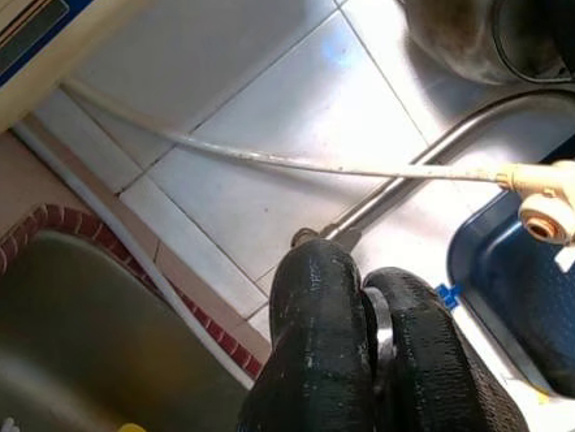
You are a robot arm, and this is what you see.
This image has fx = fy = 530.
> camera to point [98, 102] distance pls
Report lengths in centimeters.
47.7 centimeters
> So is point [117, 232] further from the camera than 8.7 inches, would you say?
Yes
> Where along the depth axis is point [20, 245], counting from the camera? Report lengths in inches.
13.3 inches
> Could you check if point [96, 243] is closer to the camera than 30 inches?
Yes
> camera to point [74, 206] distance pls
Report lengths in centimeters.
42.8 centimeters
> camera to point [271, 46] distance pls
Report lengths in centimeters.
49.4 centimeters
